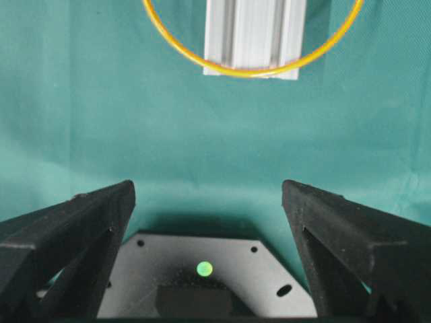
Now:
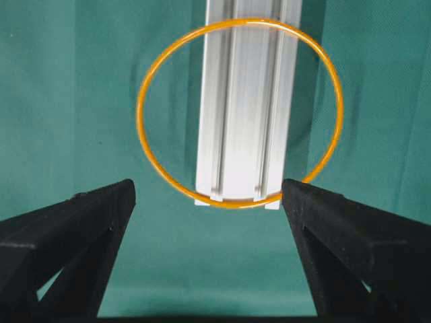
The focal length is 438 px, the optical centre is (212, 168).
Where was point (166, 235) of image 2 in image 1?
[171, 121]
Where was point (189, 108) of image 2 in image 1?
out of view
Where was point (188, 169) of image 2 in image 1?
[196, 42]
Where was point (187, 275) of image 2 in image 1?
[195, 168]
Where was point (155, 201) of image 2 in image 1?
[160, 81]
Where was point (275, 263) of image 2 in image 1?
[289, 155]
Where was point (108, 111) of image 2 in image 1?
out of view
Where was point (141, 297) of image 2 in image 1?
[146, 192]
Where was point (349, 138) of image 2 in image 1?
[376, 3]
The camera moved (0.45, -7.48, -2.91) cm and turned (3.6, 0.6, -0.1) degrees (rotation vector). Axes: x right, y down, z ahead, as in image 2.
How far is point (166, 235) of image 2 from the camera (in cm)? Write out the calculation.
Same point in image 1: (171, 121)
Lens distortion: small
With the camera's turn undone = (171, 121) rotated by (-3.6, -0.6, 0.1) degrees = (167, 149)
Disparity in y = 149 - 235 = -86 px
Pixels from centre = 149 - 168 = -19 px
Depth = (focal length × move down - pixels from centre × move ahead) / disparity = (438 × (-7.48) - (-19) × (-2.91)) / (-86) = (-3276.24 - 55.29) / (-86) = -3331.53 / (-86) = 38.7 cm
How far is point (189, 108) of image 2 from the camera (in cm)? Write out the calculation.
Same point in image 1: out of view, so can't triangulate
Estimated depth ≈ 33.8 cm
